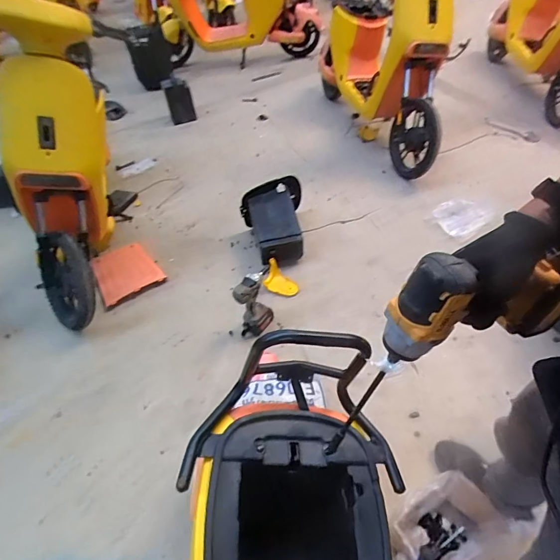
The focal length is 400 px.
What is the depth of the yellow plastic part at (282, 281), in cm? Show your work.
Edge pixels: (269, 260), (298, 293)
True size ≈ 18.0 cm
Size in the image = √((298 - 269)² + (293 - 260)²) = 44 px
Distance from the camera = focal length · true size / size in the image = 400 · 18.0 / 44 = 163.6 cm
